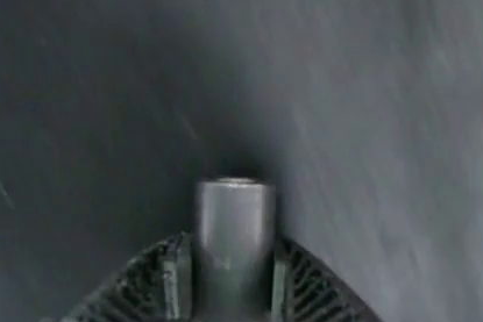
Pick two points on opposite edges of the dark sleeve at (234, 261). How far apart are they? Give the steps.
Actual span ≈ 1.8 cm
Opposite edges: (194, 260), (271, 263)
Apparent span = sqrt((271 - 194)^2 + (263 - 260)^2) = 77 px
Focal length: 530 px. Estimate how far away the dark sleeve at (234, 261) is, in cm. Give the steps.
Depth = focal length * actual span / apparent span = 530 * 1.8 / 77 = 12.4 cm
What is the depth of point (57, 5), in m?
0.142
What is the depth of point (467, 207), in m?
0.142
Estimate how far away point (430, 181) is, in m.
0.141
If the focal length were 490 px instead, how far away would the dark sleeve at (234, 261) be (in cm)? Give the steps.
Depth = focal length * actual span / apparent span = 490 * 1.8 / 77 = 11.5 cm
